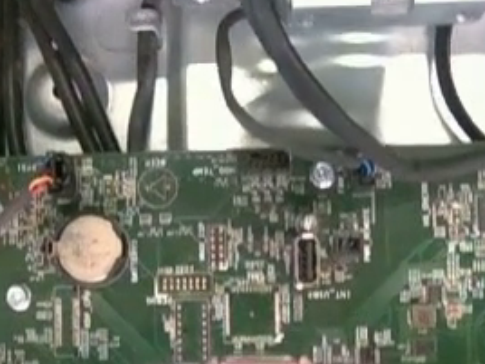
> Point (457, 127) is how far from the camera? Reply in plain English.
It's roughly 9.3 inches from the lens.
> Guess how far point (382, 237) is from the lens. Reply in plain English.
Estimated at 8.6 inches.
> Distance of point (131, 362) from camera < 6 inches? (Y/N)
N
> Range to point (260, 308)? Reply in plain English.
About 8.5 inches.
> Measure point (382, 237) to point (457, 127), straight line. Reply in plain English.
Roughly 1.8 inches.
